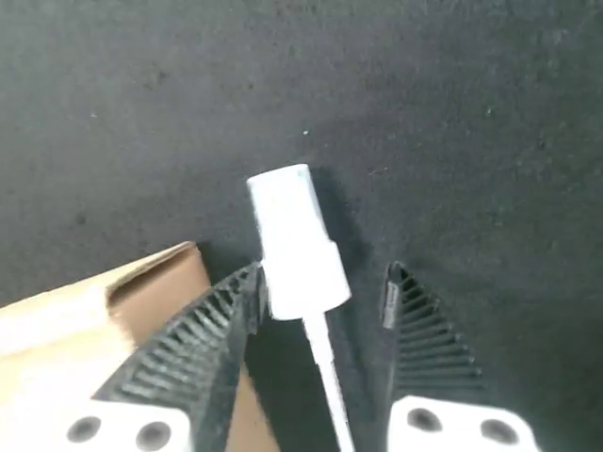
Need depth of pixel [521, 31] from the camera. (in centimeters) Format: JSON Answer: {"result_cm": 13.2}
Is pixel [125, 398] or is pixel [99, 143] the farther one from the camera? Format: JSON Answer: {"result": "pixel [99, 143]"}
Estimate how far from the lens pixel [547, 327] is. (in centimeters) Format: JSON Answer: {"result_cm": 14.4}
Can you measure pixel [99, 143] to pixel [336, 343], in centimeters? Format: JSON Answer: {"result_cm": 11.8}
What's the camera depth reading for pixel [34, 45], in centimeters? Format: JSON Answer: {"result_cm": 16.1}
